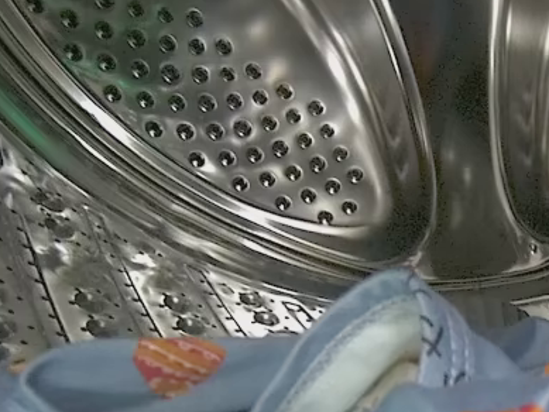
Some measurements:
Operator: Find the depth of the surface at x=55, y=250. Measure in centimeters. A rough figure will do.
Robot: 39 cm from the camera.
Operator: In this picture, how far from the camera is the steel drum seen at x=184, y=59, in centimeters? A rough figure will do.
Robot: Close to 43 cm.
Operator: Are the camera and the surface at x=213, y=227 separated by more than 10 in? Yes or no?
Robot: yes
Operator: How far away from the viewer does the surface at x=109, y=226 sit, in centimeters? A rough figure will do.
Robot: I'd say 43 cm.
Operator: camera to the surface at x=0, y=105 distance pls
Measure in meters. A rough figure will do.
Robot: It's roughly 0.43 m from the lens.
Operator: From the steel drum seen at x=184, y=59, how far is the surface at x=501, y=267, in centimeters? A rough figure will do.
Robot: ~22 cm
